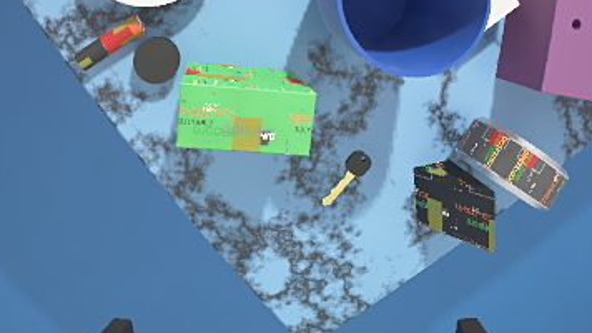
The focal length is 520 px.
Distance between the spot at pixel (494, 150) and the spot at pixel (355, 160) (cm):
10.5
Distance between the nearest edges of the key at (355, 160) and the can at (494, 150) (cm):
6.4
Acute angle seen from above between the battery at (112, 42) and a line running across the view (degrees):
29
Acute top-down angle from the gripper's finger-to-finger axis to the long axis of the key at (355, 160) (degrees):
47
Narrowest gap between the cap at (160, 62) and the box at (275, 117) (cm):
0.6
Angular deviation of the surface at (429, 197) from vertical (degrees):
24
